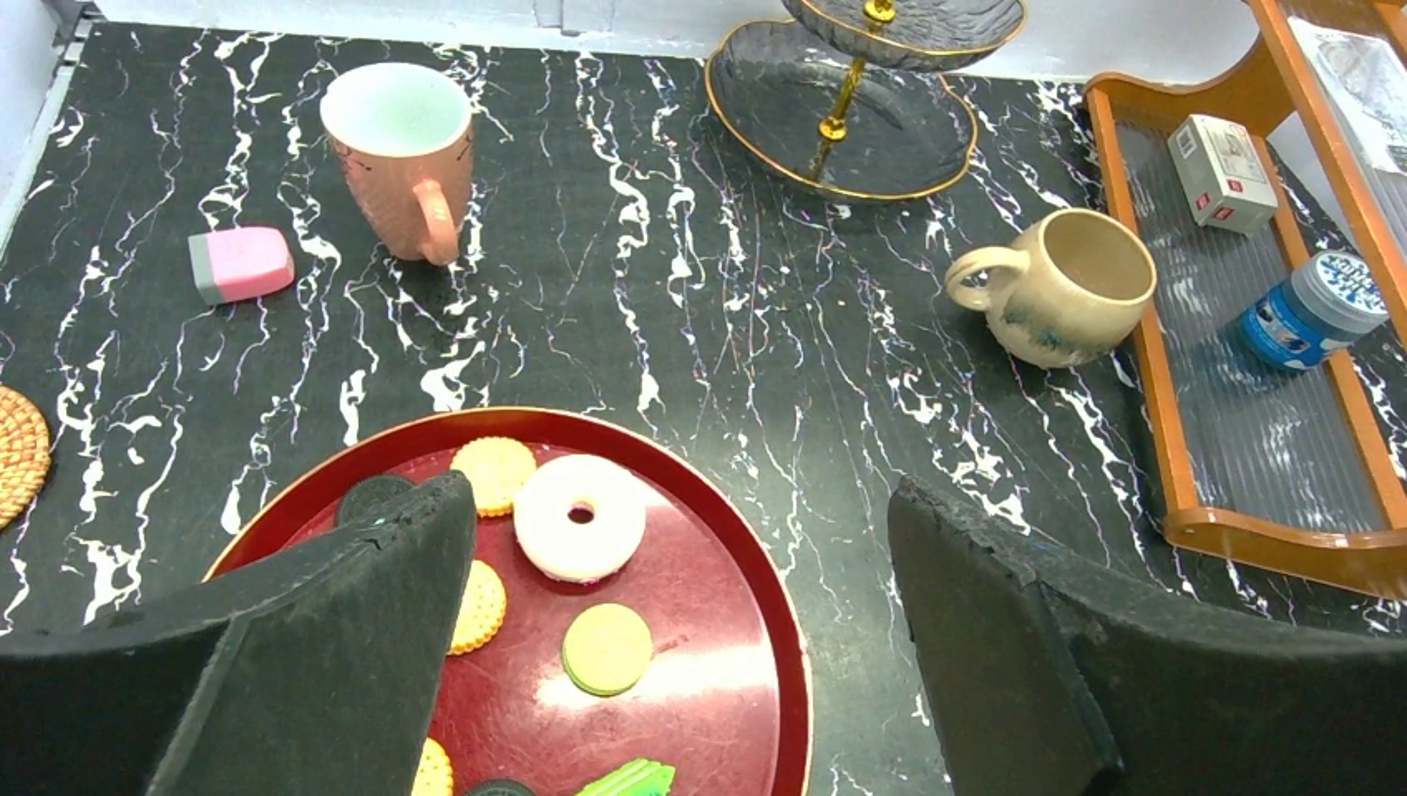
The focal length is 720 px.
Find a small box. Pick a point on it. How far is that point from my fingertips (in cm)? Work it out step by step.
Where the fingertips would meet: at (679, 490), depth ≈ 14.9 cm
Small box: at (1223, 174), depth ≈ 62.6 cm
Forward = object depth - fingertip depth = 62.6 - 14.9 = 47.7 cm
Right of the fingertips ≈ 47.4 cm
Down from the fingertips ≈ -22.1 cm
Distance = √(forward² + right² + down²) = √(47.7² + 47.4² + (-22.1)²) = 70.8 cm
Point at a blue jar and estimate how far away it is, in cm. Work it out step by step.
Pixel: (1321, 307)
Edge pixels: (1289, 277), (1335, 348)
Apparent size = √((1335 - 1289)² + (348 - 277)²) = 85 px
Physical size ≈ 6.1 cm
Depth = focal length × physical size / apparent size = 720 × 6.1 / 85 = 51.7 cm
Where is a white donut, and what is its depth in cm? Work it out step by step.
Pixel: (578, 504)
Edge pixels: (515, 519), (644, 519)
Apparent size = 644 - 515 = 129 px
Physical size ≈ 6.8 cm
Depth = focal length × physical size / apparent size = 720 × 6.8 / 129 = 38.0 cm
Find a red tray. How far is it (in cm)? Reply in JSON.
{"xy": [710, 717], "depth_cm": 36.4}
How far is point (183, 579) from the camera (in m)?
0.356
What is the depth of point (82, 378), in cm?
39.9
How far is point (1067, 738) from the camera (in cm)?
7.9
